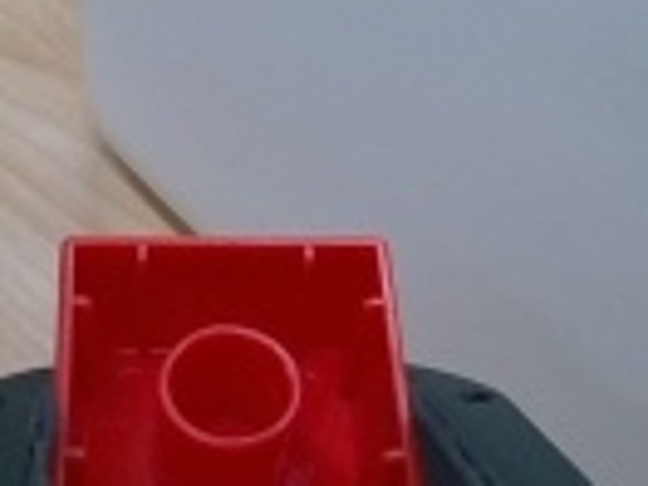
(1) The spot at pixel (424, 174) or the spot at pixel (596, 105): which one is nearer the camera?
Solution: the spot at pixel (596, 105)
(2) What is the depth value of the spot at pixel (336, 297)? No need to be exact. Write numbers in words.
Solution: eleven centimetres
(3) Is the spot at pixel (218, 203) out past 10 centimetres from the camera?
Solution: yes
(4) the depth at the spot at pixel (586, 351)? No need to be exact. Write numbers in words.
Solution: seventeen centimetres
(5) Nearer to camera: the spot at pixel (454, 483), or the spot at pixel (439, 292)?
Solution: the spot at pixel (454, 483)
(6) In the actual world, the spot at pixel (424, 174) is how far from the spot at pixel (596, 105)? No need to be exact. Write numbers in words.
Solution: four centimetres
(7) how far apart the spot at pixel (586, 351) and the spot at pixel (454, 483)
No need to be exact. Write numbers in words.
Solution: nine centimetres
